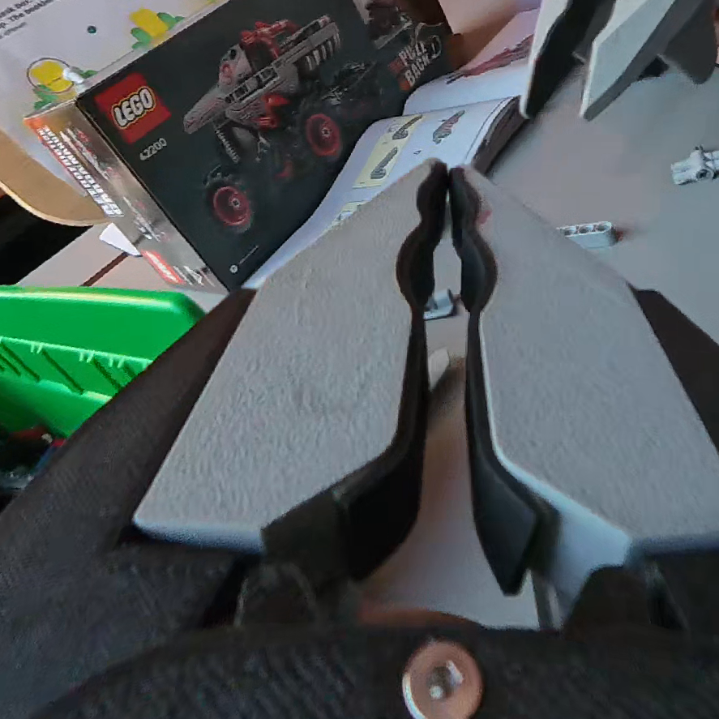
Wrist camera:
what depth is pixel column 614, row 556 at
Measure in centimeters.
6.6 cm
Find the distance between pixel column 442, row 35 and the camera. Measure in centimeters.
47.0 cm
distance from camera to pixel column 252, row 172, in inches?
16.1 in
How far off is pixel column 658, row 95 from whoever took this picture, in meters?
0.318 m
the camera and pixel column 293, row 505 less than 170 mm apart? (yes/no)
Yes
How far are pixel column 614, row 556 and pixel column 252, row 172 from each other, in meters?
0.380 m
